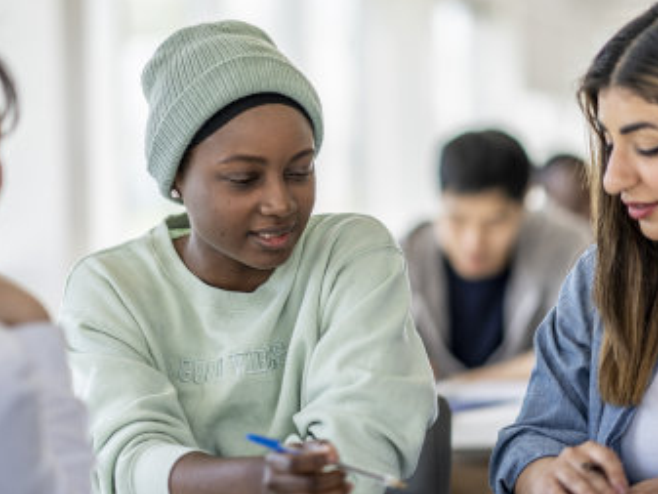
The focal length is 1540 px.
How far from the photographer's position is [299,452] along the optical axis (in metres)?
1.69

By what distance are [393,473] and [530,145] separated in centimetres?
1143

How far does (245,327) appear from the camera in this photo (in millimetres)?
2113

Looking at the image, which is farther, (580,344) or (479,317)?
(479,317)

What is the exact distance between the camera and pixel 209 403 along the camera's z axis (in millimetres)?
2087

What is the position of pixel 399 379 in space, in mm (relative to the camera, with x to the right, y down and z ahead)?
(91, 172, 2001)

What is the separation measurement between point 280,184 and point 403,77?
820 cm

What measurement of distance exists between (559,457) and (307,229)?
0.52 m

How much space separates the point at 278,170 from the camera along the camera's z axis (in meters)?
2.06

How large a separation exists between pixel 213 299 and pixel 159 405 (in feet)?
0.63

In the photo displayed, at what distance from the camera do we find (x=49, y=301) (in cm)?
615

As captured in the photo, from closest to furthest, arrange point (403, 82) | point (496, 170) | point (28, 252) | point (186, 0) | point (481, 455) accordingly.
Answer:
point (481, 455)
point (496, 170)
point (28, 252)
point (186, 0)
point (403, 82)

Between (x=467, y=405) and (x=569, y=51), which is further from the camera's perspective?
(x=569, y=51)

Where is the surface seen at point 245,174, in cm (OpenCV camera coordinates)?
(-11, -10, 206)

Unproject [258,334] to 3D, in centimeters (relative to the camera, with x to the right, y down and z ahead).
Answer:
(-10, 12, 210)

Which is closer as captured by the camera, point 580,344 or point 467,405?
point 580,344

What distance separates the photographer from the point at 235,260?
215 cm

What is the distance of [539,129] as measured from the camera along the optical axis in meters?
13.6

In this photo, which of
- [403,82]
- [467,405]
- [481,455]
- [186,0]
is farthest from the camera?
[403,82]

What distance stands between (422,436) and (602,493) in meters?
0.28

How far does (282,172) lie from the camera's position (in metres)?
2.06

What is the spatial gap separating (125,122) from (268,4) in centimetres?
185

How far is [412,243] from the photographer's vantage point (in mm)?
4465
